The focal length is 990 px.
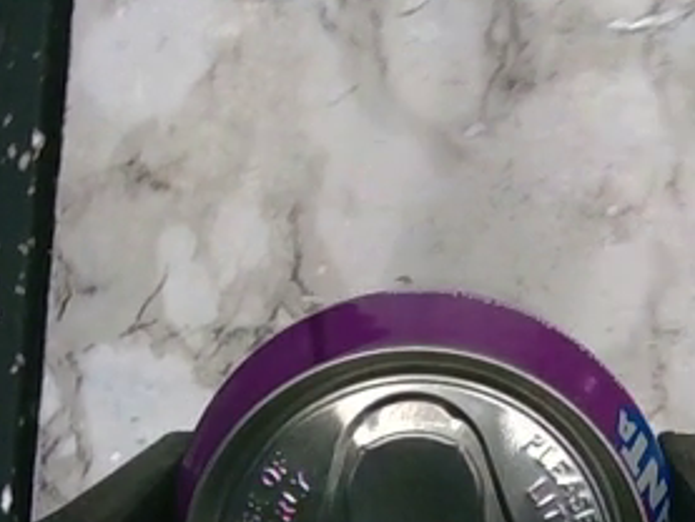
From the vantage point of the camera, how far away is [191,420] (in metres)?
0.259

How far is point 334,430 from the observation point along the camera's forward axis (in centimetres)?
11.4

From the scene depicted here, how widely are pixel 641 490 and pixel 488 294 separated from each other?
140 mm

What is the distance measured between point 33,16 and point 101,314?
3.04 inches

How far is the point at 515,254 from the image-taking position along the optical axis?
0.251 m

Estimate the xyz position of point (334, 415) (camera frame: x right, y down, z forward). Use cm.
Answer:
(-0.1, 1.8, 11.5)

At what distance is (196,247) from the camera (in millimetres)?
260

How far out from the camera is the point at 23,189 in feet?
0.872

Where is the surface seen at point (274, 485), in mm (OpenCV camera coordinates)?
(-8, 26, 115)

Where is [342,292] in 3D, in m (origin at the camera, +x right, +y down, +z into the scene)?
(-0.001, 0.008, 0.256)

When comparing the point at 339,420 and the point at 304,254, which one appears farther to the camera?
the point at 304,254

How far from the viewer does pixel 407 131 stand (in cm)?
25.5

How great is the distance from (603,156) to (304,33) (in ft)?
0.269

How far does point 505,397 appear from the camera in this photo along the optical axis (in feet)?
0.371

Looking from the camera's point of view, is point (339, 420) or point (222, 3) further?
point (222, 3)

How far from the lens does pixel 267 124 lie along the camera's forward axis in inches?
10.18

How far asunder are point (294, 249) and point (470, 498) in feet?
0.495

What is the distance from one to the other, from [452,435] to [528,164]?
0.491ft

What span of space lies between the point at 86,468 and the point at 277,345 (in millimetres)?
157

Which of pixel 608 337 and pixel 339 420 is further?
pixel 608 337

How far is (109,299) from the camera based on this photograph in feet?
0.858
